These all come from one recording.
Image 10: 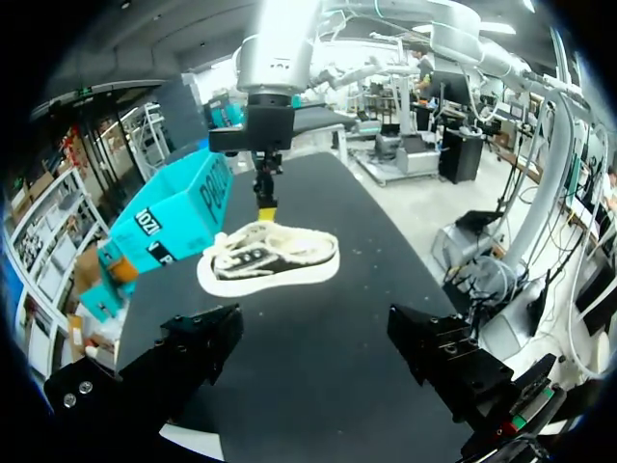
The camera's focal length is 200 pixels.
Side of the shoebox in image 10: left.
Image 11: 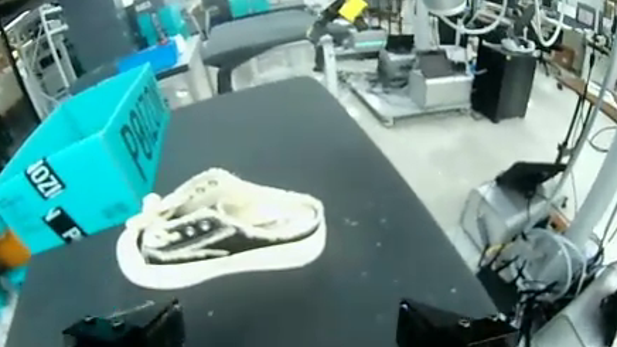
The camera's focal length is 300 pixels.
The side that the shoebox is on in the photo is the left.
